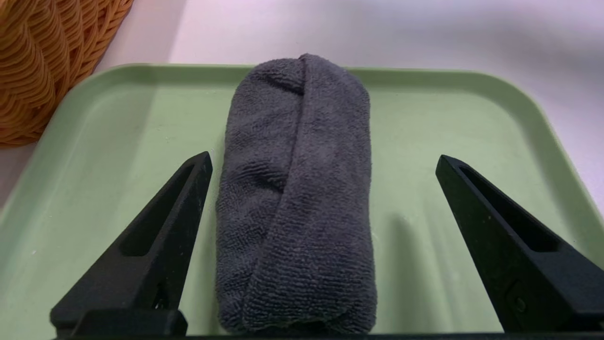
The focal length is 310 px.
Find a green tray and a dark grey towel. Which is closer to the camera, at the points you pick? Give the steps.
Green tray: pixel (139, 118), depth ≈ 17.8 cm
Dark grey towel: pixel (296, 276), depth ≈ 9.0 cm
Depths: 9.0 < 17.8
Closer: dark grey towel
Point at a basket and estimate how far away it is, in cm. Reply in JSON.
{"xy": [57, 32], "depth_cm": 14.8}
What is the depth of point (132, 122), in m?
0.176
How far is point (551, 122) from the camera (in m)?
0.188
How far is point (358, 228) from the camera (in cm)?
10.1
